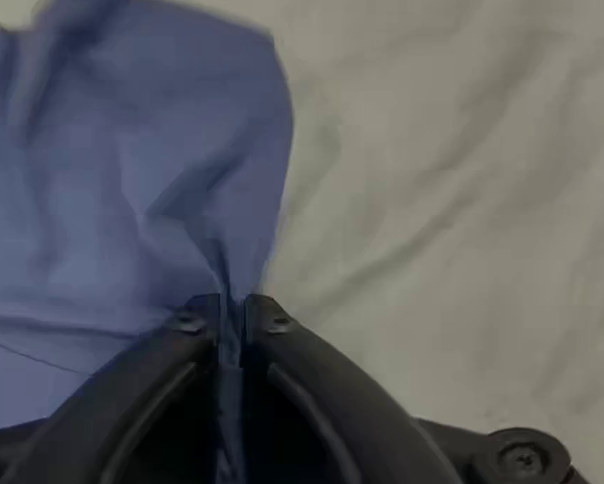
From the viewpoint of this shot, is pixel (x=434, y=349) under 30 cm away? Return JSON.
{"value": true}

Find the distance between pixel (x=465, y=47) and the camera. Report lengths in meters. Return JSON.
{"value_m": 0.160}

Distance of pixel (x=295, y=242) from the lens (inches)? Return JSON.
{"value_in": 5.7}

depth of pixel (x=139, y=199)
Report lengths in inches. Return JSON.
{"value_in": 5.1}

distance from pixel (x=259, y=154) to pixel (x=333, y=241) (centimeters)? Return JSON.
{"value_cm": 4.1}

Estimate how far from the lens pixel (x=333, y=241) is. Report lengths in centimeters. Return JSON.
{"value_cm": 14.5}

